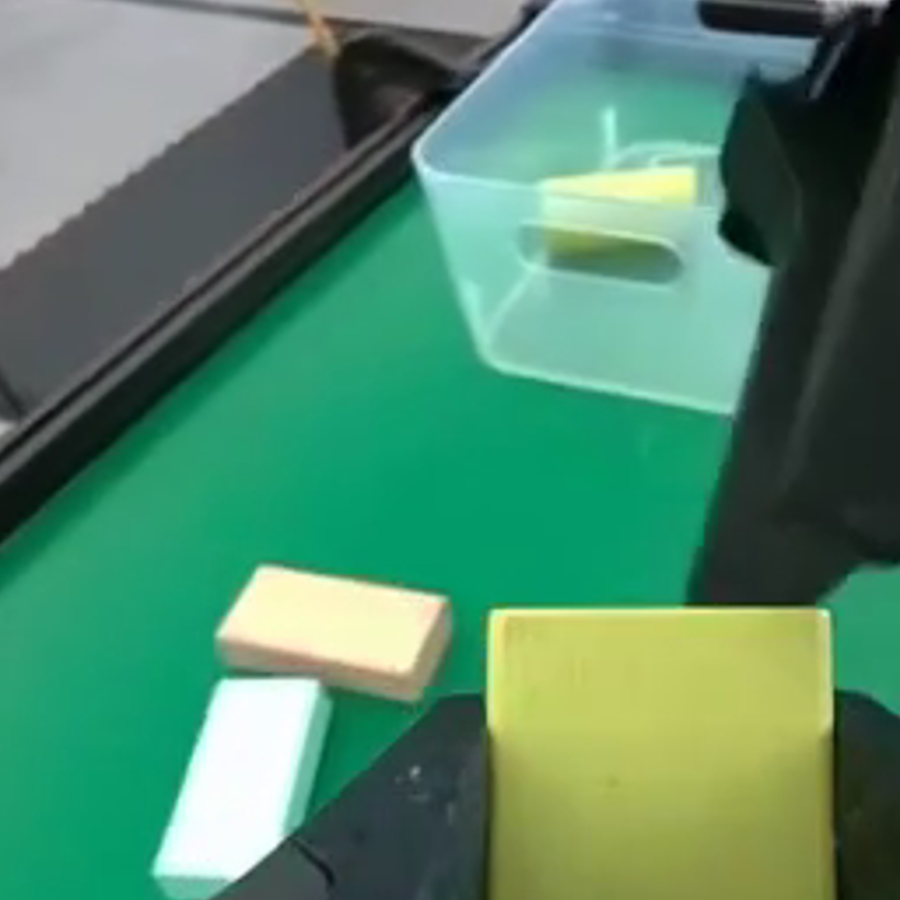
Query: Towing the yellow block located at (663, 789) and the mint block located at (246, 782) away from the lens together, is the mint block located at (246, 782) the trailing one?
Result: no
Query: To move the view from the mint block located at (246, 782) over to the yellow block located at (663, 789), should the frame pan right or left?
Result: right
Query: Which way do you tap the yellow block located at (663, 789), right or left in this view, to close the gap between it and the tan block located at (334, 632)?
Result: left
Query: If the mint block located at (246, 782) is the target, which direction of camera turn would worsen the aim, left or right?
Result: right
